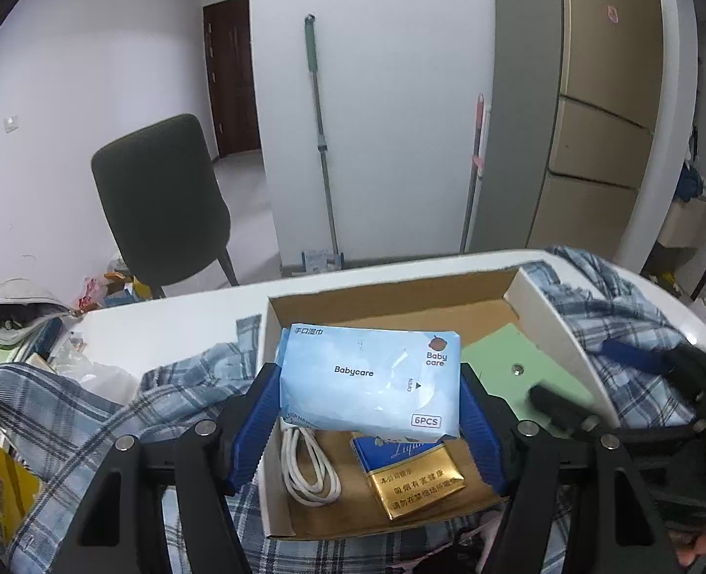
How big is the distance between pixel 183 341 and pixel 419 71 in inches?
46.65

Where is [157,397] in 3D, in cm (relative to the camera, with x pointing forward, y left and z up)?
(17.7, 14.5, -8.1)

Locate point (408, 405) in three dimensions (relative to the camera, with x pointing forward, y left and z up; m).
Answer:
(0.100, -0.019, -0.042)

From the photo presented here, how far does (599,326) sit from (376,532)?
0.28 metres

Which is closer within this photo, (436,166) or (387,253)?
(436,166)

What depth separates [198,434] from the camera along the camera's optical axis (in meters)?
0.07

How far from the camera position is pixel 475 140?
84.3 centimetres

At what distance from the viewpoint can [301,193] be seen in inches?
49.49

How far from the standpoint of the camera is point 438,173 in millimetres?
1222

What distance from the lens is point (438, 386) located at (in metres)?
0.10

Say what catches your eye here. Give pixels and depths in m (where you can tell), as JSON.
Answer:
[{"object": "white table", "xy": [170, 321], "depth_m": 0.294}, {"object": "coiled white cable", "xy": [308, 468]}, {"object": "open cardboard box", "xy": [539, 316], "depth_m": 0.237}]

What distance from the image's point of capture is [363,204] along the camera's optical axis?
1306 mm

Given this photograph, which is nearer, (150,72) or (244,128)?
(150,72)

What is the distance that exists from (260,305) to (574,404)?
0.29 meters

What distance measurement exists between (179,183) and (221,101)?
3.18m

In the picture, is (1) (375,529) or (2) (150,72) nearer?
(1) (375,529)

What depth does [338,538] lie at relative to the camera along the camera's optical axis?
0.377ft

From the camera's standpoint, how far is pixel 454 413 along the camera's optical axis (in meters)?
0.10
